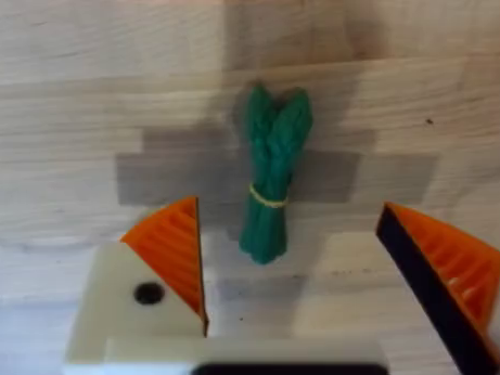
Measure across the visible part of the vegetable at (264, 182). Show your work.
Real size ≈ 8.8 cm
Edge pixels: (250, 256), (281, 100)
Size in the image = √((281 - 250)² + (256 - 100)²) = 159 px
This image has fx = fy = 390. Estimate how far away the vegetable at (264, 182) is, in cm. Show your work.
Distance = focal length · real size / size in the image = 390 · 8.8 / 159 = 21.6 cm
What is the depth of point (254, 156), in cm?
20.2
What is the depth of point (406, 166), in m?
0.225
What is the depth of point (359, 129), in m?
0.212
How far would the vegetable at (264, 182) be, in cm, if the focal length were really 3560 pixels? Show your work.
Distance = focal length · real size / size in the image = 3560 · 8.8 / 159 = 197.0 cm
